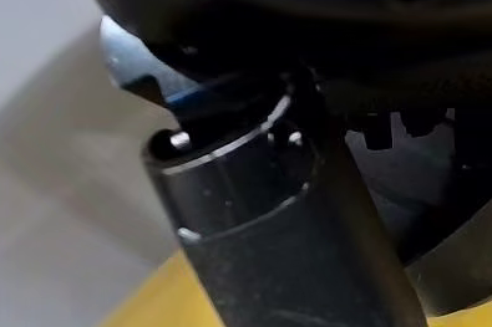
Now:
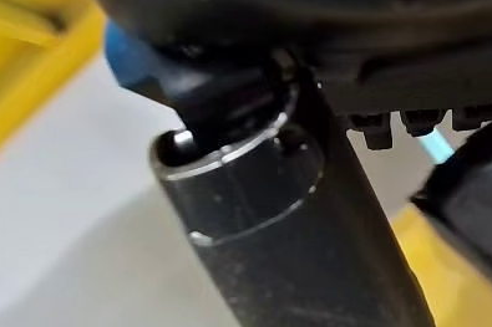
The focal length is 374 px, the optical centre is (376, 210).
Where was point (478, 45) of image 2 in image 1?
on the gripper
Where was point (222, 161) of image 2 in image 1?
moved
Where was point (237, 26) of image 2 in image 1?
on the gripper
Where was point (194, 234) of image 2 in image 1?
on the gripper
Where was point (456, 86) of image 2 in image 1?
on the gripper
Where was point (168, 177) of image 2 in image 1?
on the gripper
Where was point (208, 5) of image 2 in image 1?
on the gripper
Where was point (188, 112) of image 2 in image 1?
on the gripper
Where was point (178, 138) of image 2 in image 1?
on the gripper
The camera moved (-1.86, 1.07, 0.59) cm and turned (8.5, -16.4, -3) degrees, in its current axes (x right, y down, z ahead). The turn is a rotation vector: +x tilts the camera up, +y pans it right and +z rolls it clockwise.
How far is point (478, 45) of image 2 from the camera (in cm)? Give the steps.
In image 1: it moves with the camera, so can't triangulate
Depth ≈ 5.4 cm
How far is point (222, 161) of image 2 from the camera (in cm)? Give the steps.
In image 1: it moved, so can't triangulate
Depth ≈ 5.2 cm
